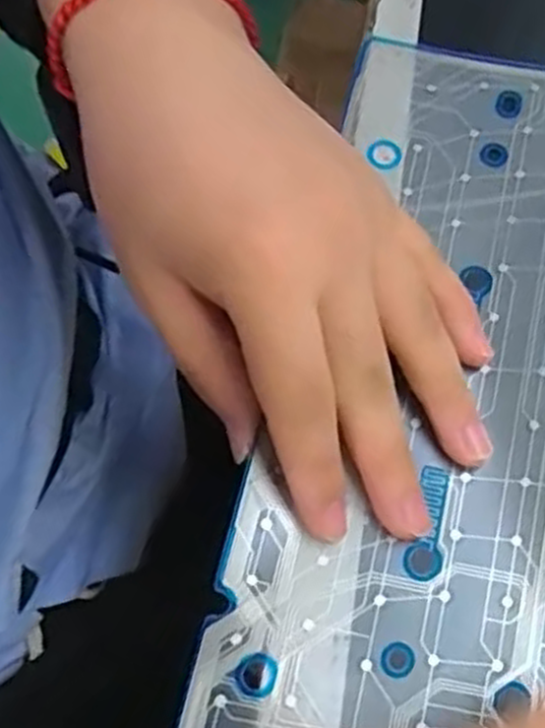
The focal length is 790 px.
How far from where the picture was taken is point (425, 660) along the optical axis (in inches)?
8.61

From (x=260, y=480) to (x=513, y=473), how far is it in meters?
0.079

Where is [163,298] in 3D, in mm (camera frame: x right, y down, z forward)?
(-29, -18, 240)

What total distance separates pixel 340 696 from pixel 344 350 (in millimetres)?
98

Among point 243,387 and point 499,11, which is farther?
point 499,11

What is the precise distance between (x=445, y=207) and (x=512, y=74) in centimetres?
6.3

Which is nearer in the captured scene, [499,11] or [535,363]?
[535,363]

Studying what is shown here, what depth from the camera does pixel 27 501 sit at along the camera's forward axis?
0.338m

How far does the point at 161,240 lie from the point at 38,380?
14.6 centimetres

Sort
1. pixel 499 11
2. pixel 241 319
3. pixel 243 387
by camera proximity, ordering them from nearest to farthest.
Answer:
pixel 241 319
pixel 243 387
pixel 499 11

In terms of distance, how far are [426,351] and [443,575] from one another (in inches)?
2.69

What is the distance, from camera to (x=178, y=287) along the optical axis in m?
0.239

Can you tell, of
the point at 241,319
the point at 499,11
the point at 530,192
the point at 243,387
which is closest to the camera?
the point at 241,319

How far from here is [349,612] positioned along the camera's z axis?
0.226 m

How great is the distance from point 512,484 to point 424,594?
0.045 m

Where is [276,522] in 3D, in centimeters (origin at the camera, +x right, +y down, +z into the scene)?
(0.2, 4.8, 23.7)

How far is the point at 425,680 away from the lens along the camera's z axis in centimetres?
21.7

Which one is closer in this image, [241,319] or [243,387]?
[241,319]

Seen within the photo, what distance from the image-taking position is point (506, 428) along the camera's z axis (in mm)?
245

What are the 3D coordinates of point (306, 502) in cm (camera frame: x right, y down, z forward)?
(1.1, 4.1, 22.8)

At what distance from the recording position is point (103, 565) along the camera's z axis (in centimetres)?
41.9

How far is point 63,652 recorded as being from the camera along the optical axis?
43.6 cm

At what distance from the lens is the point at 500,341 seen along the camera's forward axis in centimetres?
25.6
